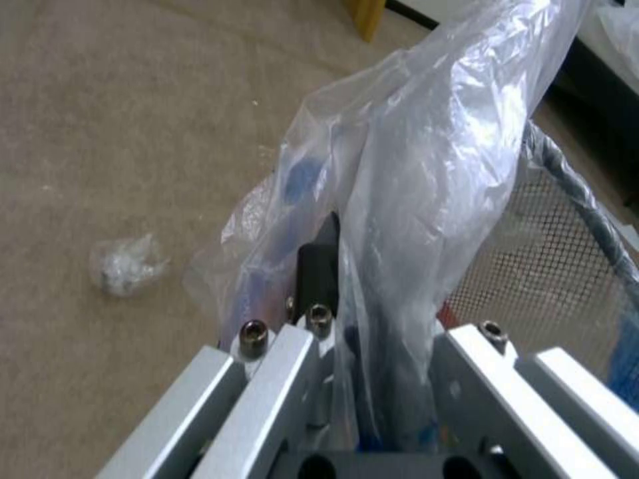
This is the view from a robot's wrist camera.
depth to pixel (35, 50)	68.2cm
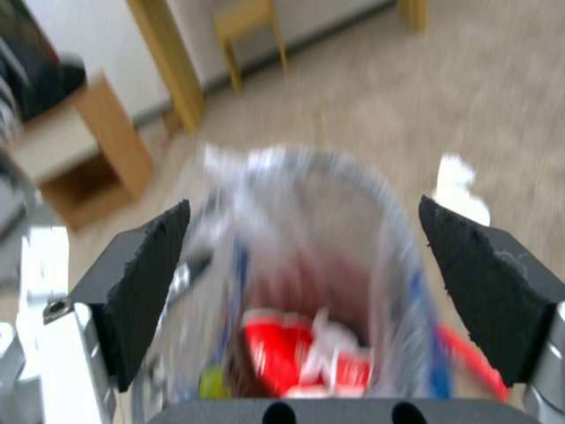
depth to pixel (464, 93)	109.1cm
